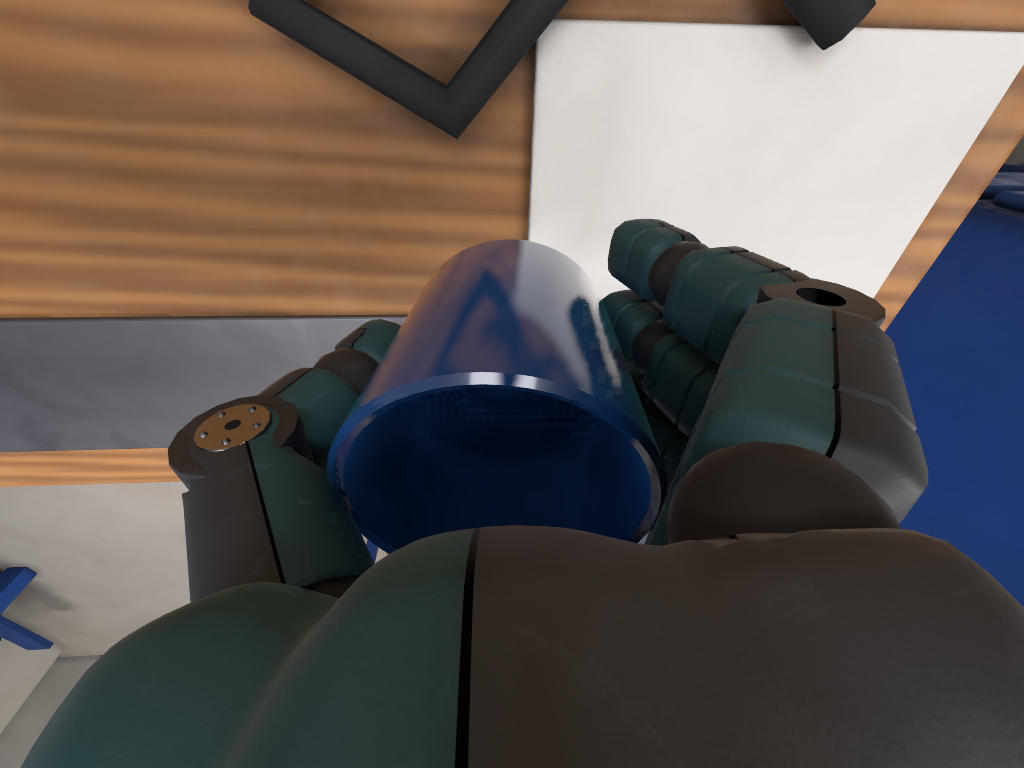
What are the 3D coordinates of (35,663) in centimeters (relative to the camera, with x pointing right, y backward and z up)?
(-297.6, -240.2, -174.5)

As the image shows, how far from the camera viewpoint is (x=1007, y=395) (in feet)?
2.034

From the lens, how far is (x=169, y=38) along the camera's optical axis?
0.199 meters

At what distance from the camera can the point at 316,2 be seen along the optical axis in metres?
0.194

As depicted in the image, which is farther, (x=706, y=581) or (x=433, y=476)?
(x=433, y=476)

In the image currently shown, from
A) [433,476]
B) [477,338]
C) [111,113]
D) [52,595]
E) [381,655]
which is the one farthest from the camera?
[52,595]

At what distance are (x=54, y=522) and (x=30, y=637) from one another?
2.585 ft

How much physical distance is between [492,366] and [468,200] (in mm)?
212

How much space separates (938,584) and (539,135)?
0.255 m

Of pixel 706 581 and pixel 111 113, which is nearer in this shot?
pixel 706 581

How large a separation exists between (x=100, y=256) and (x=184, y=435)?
268 millimetres

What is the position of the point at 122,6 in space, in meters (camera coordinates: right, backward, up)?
(-0.193, -0.191, 0.187)

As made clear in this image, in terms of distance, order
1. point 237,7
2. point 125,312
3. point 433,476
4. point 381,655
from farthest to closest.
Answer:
point 125,312 > point 237,7 > point 433,476 > point 381,655

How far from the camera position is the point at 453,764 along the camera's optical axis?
2.1 centimetres

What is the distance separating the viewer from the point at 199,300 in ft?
0.938

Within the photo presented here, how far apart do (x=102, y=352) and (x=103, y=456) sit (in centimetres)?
14.6

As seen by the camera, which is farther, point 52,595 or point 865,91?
point 52,595

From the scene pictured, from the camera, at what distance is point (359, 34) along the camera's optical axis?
18.6 cm

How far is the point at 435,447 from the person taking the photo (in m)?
0.158

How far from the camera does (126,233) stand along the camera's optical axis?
0.255 metres

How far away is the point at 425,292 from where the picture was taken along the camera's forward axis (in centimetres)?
13.6

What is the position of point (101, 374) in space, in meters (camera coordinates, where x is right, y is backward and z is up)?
(-0.336, -0.315, 0.008)

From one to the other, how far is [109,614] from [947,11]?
3.767 m
